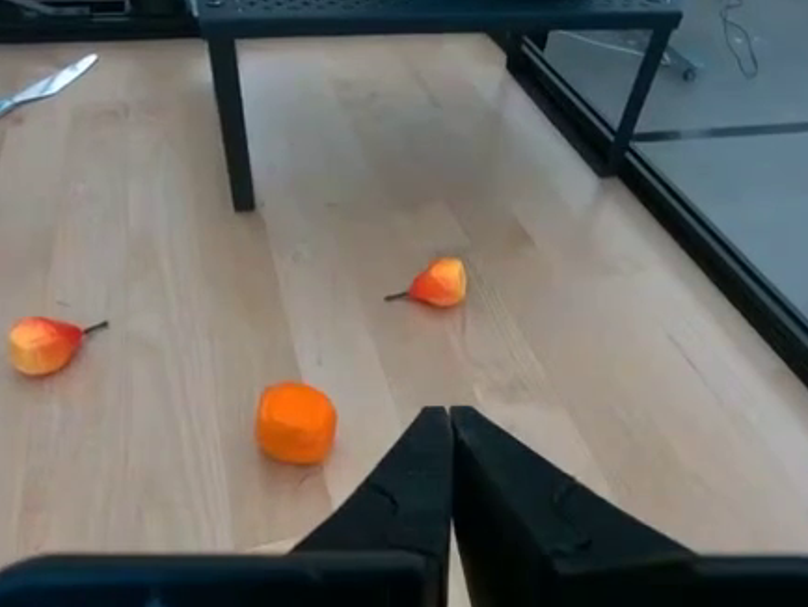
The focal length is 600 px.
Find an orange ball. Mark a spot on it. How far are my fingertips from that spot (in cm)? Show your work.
Where the fingertips would meet: pixel (444, 429), depth ≈ 10.9 cm
Orange ball: pixel (295, 416), depth ≈ 28.5 cm
Ahead = object depth − fingertip depth = 28.5 − 10.9 = 17.6 cm
Right of the fingertips ≈ -5.4 cm
Down from the fingertips ≈ 2.4 cm
Distance = √(ahead² + right² + down²) = √(17.6² + (-5.4)² + 2.4²) = 18.6 cm
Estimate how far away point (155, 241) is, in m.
0.41
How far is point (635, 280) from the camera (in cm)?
42.6
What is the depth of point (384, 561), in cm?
3.5
